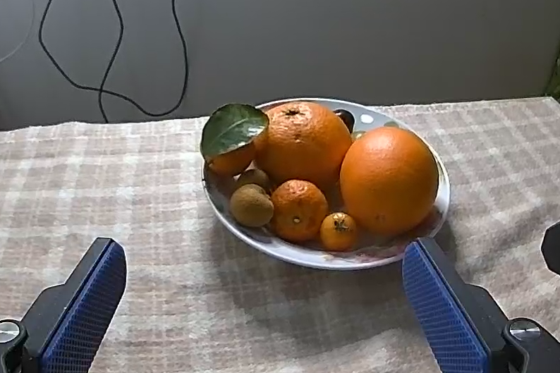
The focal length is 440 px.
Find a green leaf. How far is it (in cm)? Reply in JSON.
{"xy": [235, 125], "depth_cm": 28.6}
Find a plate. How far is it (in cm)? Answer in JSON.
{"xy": [380, 252], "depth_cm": 25.8}
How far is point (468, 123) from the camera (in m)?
0.427
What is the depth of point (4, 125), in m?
0.666
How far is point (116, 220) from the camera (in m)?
0.303
